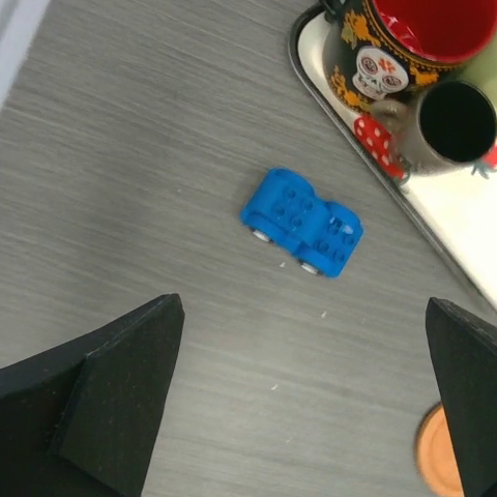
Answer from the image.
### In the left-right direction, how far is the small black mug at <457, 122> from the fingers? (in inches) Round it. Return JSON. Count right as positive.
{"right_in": 5}

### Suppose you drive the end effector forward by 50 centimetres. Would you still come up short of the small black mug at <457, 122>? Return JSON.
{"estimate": false}

